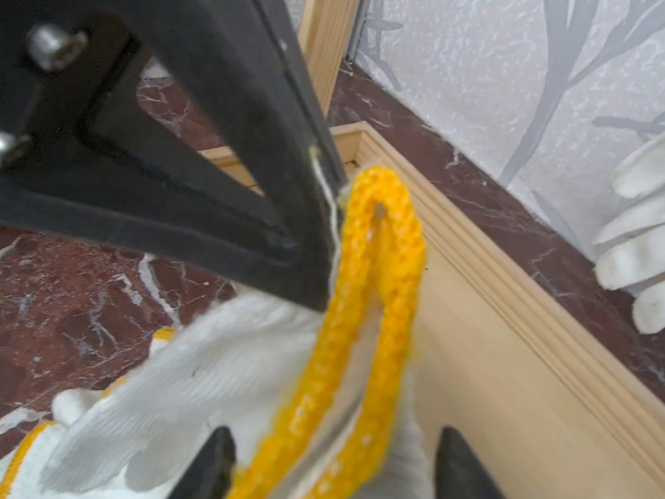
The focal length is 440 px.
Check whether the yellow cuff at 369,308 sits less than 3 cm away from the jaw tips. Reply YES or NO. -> NO
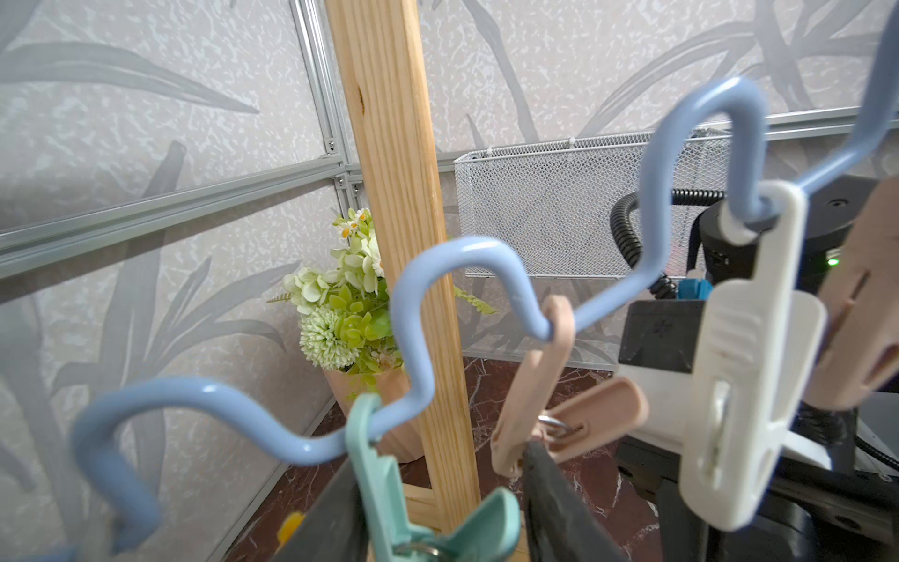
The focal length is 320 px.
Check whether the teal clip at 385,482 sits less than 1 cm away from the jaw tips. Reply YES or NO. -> NO
